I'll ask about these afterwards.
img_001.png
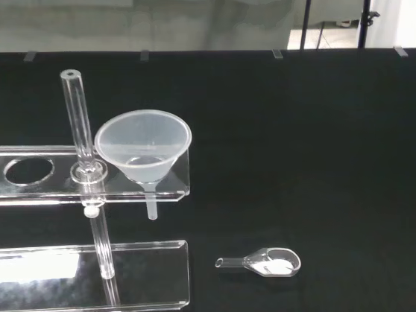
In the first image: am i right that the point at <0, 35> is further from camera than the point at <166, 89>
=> yep
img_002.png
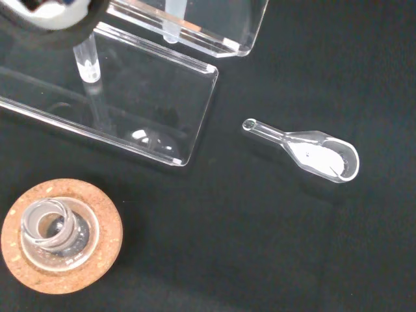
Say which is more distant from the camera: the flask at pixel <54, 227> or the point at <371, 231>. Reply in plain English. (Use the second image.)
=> The point at <371, 231>, it's more distant.
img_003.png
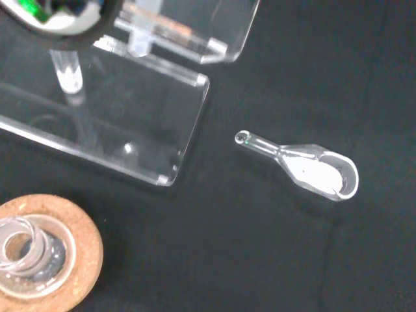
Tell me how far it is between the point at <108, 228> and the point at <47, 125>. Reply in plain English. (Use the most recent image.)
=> Just about 90 mm.
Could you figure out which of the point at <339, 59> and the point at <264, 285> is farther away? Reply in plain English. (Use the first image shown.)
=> The point at <339, 59> is deeper.
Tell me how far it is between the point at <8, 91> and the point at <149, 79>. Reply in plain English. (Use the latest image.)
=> I get 105 mm.
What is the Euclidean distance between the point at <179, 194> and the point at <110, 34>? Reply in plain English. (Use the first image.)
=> Somewhere around 1033 mm.
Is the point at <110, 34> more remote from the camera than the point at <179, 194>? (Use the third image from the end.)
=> yep
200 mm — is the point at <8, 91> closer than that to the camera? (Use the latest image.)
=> nope
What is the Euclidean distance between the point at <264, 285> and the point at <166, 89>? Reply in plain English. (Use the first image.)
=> 476 mm or so.
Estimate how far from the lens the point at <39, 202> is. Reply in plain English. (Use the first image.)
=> About 425 mm.
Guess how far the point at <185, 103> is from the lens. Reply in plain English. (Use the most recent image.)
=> Depth: 325 mm.
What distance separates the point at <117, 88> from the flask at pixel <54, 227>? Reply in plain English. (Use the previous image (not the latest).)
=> Somewhere around 135 mm.
